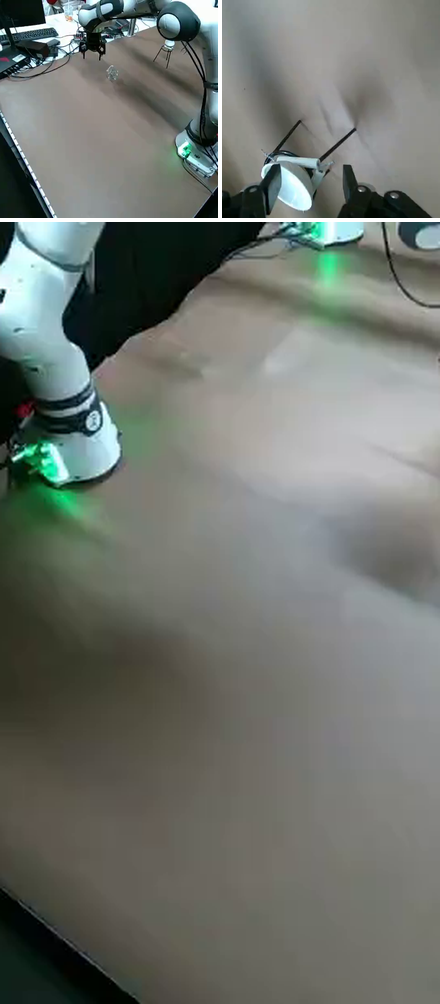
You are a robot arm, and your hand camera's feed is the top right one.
- From this vantage point, how far off is the crucible at pixel (291, 181), in centimeters?
= 17.8
- how far till the fingertips are even with the tripod at pixel (334, 146)
[centimeters]
= 12.2
- To line the tool tip up with the crucible at pixel (291, 181), do you move up or down in the image?
= down
